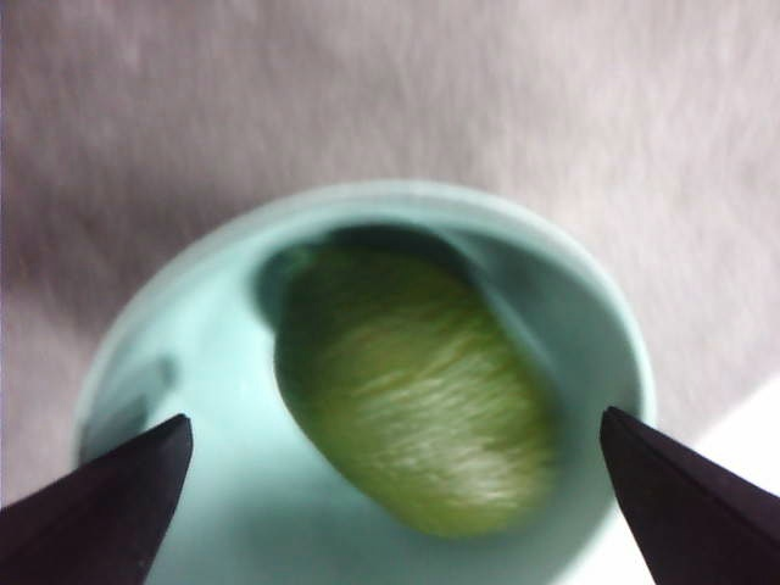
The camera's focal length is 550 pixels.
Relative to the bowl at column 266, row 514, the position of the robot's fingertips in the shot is higher.
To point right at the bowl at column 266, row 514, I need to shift 4 cm to the left and 4 cm down.
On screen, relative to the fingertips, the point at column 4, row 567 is lower.
